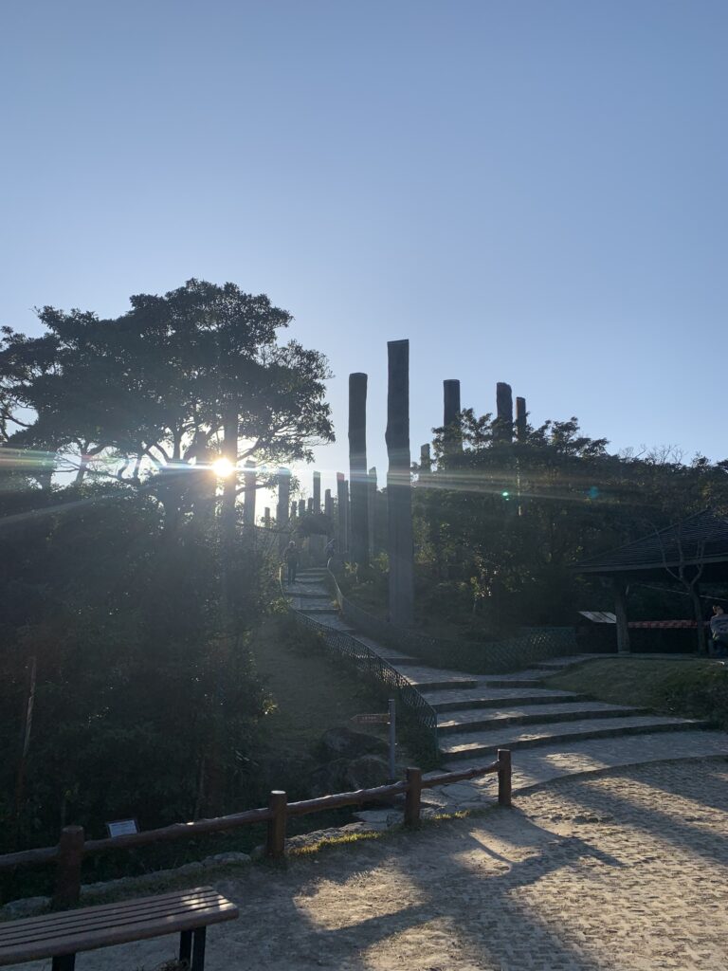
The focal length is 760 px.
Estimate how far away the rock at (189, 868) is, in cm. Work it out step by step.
Edge pixels: (176, 871), (202, 865)
Physical size ≈ 25.0 cm
Apparent size = √((202 - 176)² + (871 - 865)²) = 27 px
Distance from the camera = focal length × physical size / apparent size = 760 × 25.0 / 27 = 703.7 cm
